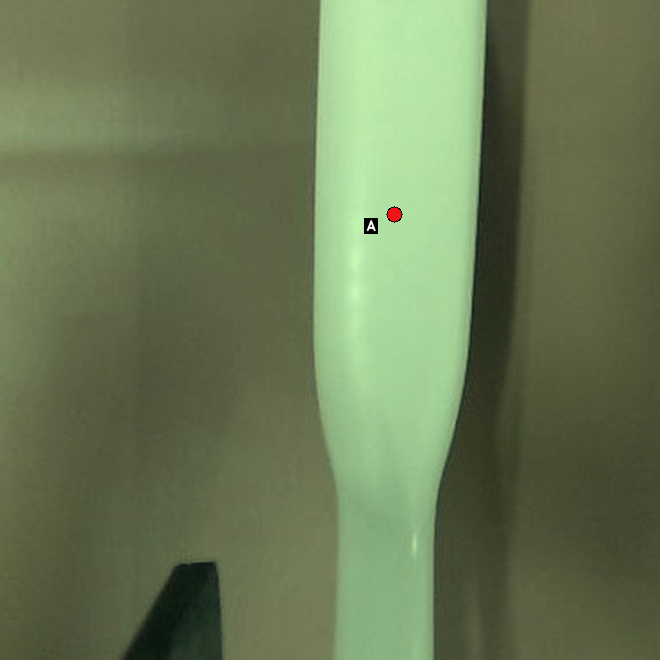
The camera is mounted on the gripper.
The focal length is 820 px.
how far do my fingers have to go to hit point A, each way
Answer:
You'd move 1.6 cm to the left, 7.0 cm up and 2.9 cm forward.
